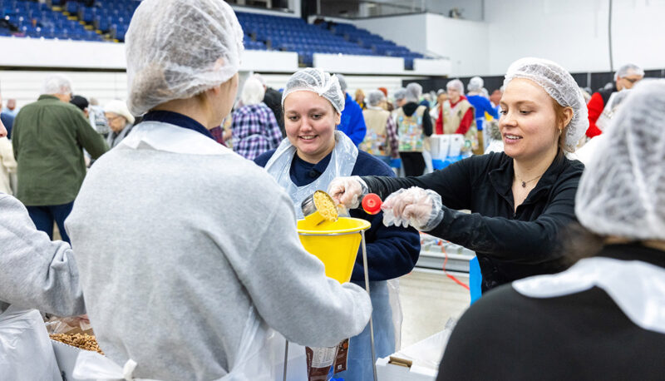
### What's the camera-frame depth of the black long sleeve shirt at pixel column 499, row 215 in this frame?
2.47 metres

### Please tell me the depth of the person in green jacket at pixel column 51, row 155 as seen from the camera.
4.83 metres

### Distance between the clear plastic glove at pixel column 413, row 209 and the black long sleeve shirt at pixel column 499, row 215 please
0.38 metres

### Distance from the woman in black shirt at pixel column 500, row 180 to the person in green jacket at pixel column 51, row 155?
3.03 metres

